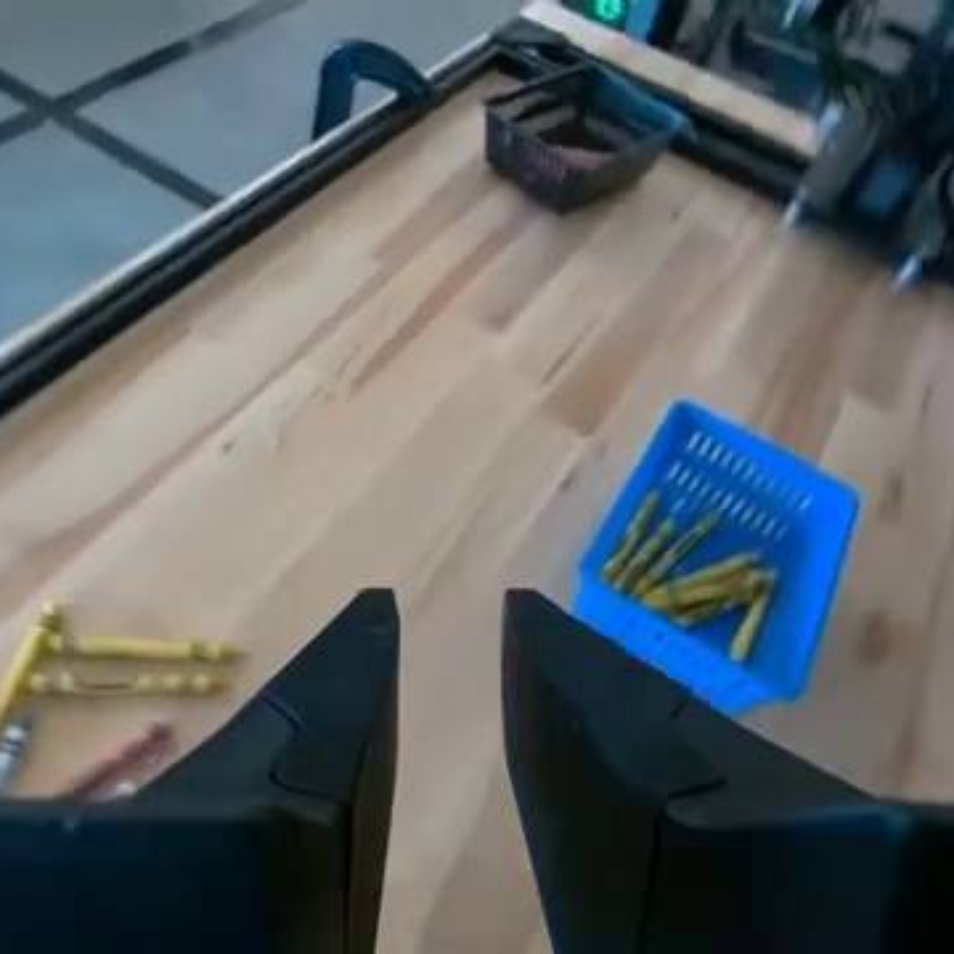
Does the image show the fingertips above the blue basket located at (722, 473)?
no
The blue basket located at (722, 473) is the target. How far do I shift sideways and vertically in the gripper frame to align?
right: 19.3 cm; down: 11.1 cm
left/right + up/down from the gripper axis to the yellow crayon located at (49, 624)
left: 16.8 cm; down: 14.7 cm
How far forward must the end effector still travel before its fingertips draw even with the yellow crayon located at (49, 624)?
26.5 cm
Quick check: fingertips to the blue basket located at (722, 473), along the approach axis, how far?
38.2 cm
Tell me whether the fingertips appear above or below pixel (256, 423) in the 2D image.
below
